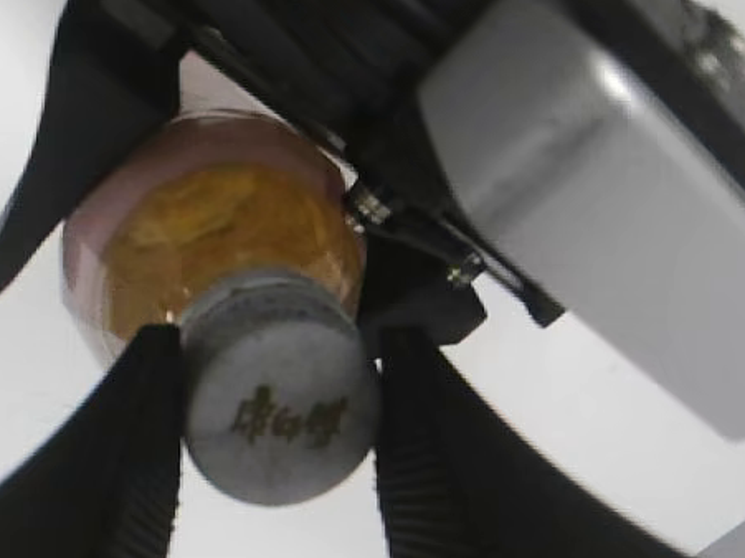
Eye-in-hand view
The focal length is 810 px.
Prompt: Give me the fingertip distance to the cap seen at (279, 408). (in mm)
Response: It's 6 mm.

